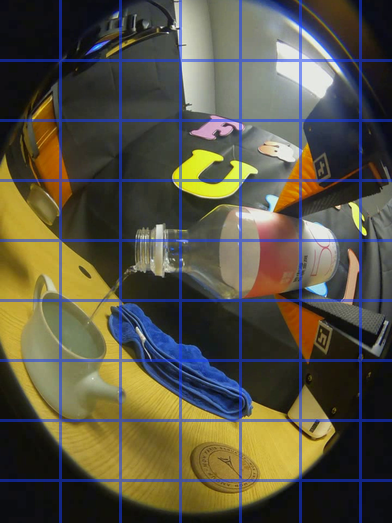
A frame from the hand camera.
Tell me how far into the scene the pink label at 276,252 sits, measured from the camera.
3.3 in
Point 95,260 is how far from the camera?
20.7 in
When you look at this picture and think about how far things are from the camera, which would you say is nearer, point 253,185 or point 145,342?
point 145,342
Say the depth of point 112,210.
22.0 in
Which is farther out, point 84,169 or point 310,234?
point 84,169
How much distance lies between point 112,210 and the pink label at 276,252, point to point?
25.5 in
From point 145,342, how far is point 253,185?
27.3 in
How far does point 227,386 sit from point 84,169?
35.7 in
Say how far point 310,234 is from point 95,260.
25.8 in
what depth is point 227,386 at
8.8 in
